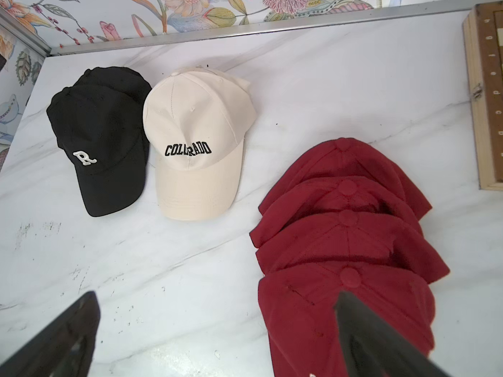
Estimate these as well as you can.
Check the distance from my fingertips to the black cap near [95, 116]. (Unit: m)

Around 0.399 m, I'd say.

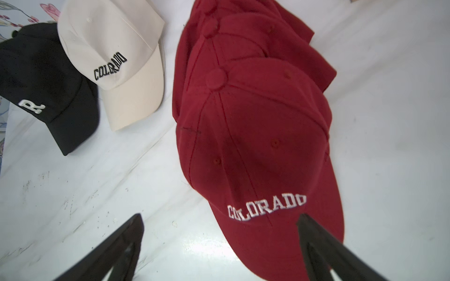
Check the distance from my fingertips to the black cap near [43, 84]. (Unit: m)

Around 0.439 m, I'd say.

